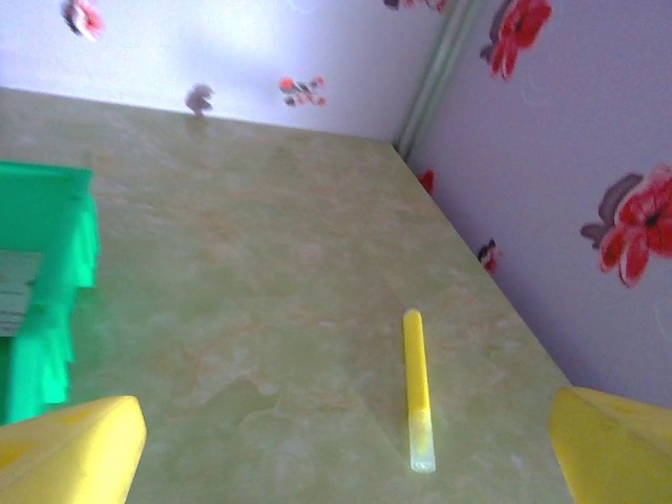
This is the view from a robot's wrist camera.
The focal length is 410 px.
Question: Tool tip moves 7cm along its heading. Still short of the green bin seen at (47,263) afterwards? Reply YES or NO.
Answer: YES

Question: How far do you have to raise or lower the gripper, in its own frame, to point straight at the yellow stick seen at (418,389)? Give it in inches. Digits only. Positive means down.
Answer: 5.5

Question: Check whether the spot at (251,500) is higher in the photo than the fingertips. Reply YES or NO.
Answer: NO

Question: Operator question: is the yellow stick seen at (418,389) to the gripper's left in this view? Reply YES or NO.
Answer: NO

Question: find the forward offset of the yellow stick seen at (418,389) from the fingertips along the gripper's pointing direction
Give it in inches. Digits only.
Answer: 6.2

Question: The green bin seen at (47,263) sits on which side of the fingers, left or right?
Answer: left

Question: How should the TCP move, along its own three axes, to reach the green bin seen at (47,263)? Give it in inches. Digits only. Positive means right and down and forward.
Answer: (-6.0, 0.8, 4.7)

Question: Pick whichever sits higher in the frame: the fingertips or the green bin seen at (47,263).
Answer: the green bin seen at (47,263)

